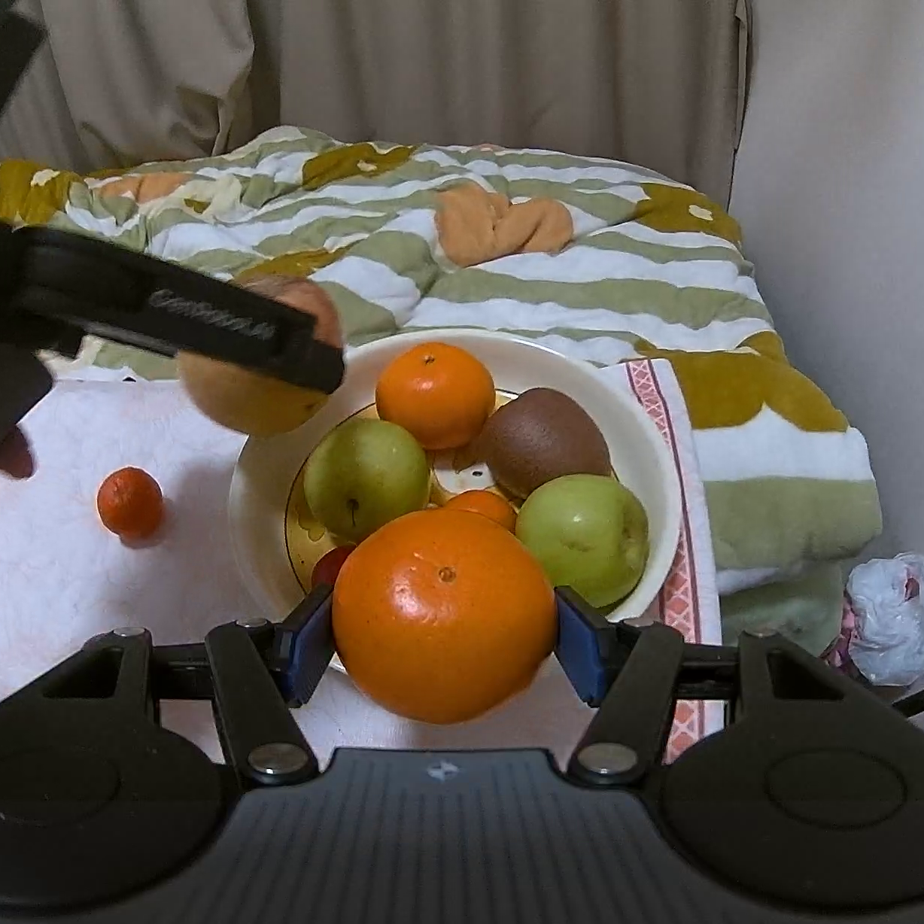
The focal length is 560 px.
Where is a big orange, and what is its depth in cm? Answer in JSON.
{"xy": [442, 614], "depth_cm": 11.2}
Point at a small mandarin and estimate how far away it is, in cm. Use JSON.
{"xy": [130, 501], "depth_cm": 25.4}
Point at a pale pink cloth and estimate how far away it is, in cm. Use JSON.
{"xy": [80, 588], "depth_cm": 24.8}
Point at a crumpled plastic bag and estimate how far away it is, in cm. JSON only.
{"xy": [896, 618], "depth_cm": 46.8}
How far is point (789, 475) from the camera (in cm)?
39.9
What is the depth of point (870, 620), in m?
0.484
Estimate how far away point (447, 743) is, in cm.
20.1
